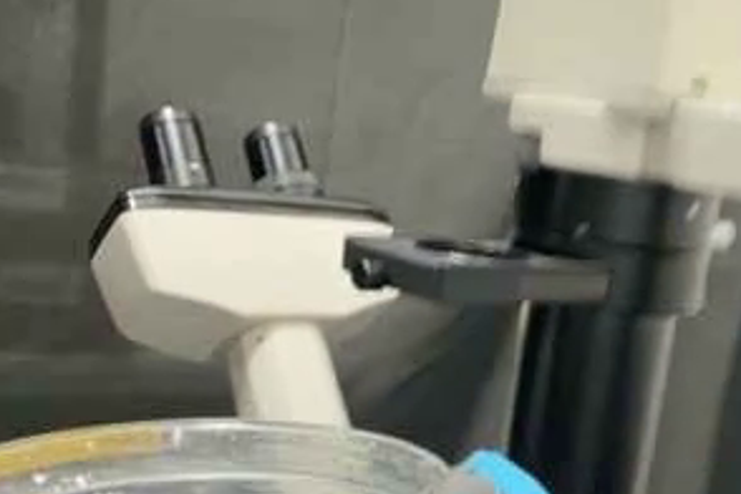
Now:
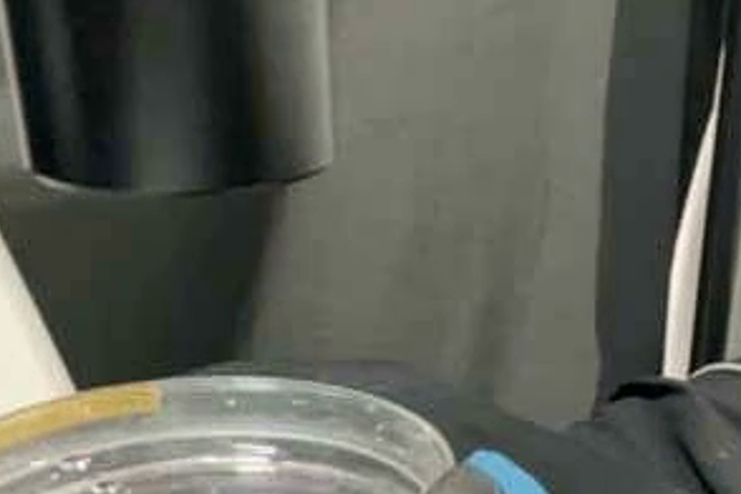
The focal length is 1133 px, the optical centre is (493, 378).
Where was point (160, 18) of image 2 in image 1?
[573, 465]
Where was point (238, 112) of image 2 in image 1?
out of view
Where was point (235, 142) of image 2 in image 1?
out of view
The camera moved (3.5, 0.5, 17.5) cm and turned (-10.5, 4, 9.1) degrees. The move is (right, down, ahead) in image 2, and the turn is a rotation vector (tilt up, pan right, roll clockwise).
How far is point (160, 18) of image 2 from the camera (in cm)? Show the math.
Same point in image 1: (573, 465)
Lens distortion: small
Corrected for the turn = (573, 465) rotated by (10.5, -4, -9.1) degrees = (490, 250)
Disparity in x = 490 − 160 = 330 px
Pixels from centre = 490 − 493 = -3 px
Depth = (focal length × move right − pixels from centre × move ahead) / disparity = (1133 × 3.5 − (-3) × 17.5) / 330 = (3965.5 − (-52.5)) / 330 = 4018 / 330 = 12.2 cm
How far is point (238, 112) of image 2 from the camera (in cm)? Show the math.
Same point in image 1: out of view, so can't triangulate
Estimated depth ≈ 13.0 cm
